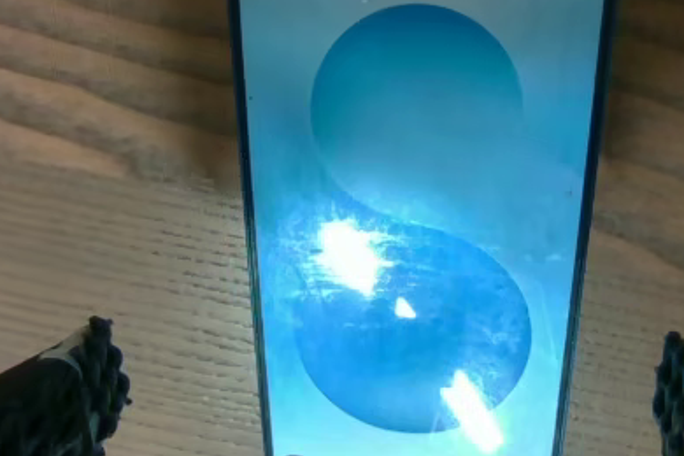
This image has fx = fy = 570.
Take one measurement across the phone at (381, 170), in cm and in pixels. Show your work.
Physical size ~ 7.4 cm
Edge pixels: (242, 170), (593, 170)
Apparent size = 593 - 242 = 351 px
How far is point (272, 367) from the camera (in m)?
0.138
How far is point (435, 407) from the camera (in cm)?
13.9
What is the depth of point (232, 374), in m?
0.149
